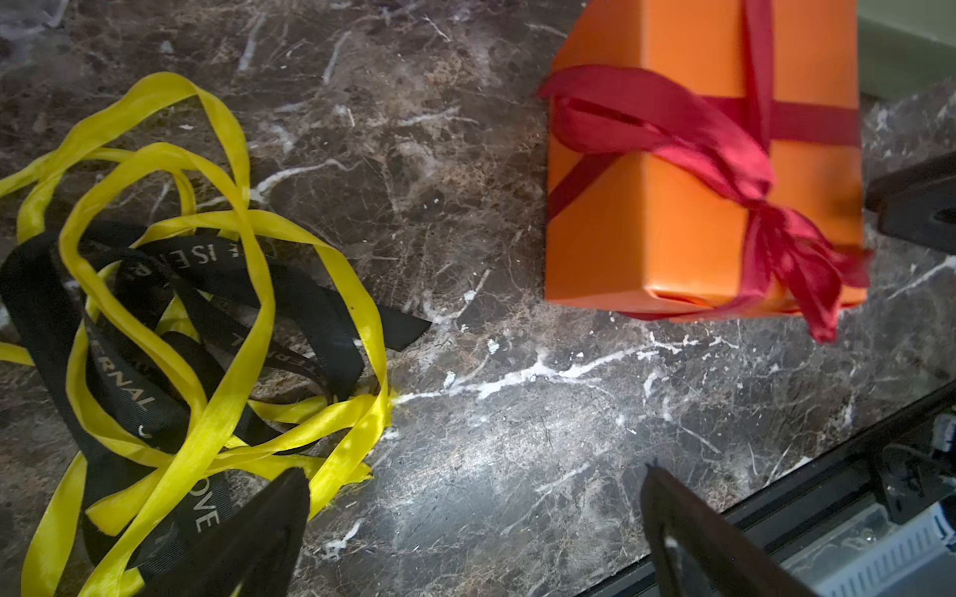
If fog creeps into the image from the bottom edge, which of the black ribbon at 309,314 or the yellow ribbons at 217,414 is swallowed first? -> the yellow ribbons
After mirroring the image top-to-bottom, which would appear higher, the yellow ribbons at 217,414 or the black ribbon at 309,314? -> the yellow ribbons
